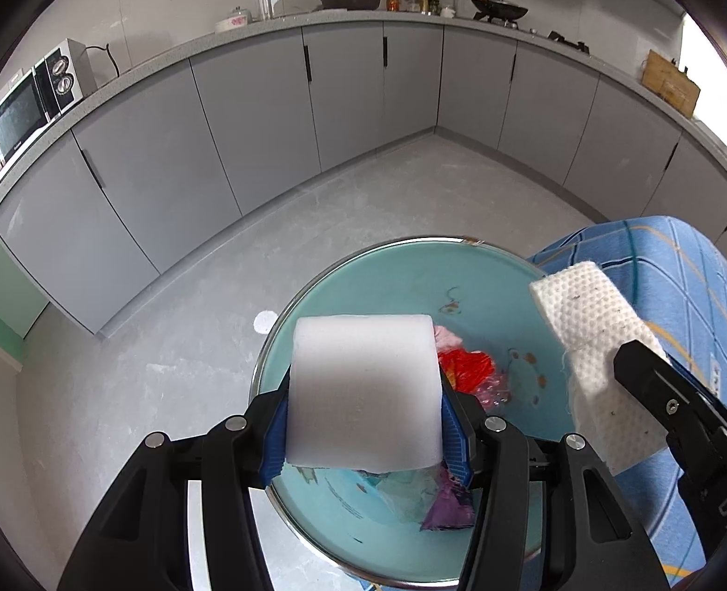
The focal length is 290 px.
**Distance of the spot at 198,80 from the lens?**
55.9 cm.

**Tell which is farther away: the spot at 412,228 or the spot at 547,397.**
The spot at 412,228.

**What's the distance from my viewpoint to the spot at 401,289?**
23.1 cm.

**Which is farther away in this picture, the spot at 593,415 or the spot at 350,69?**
The spot at 350,69.

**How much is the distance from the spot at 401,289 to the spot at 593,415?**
17.0 cm.

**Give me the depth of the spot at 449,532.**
14.6 cm.

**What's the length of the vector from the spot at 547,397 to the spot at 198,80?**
101.9 cm.

